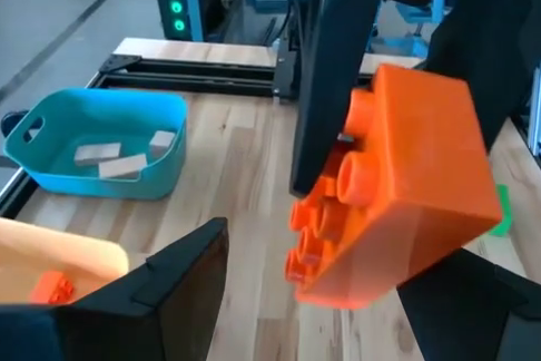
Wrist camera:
**Question:** Could the gripper sweep through the whole right half of the photo and hit the red-orange studded plastic block at 402,202?
(A) yes
(B) no
**Answer:** (A) yes

**Question:** Suppose the arm on whichever side of the frame is closer handles the red-orange studded plastic block at 402,202. Is that the right-side arm?
(A) no
(B) yes
**Answer:** (B) yes

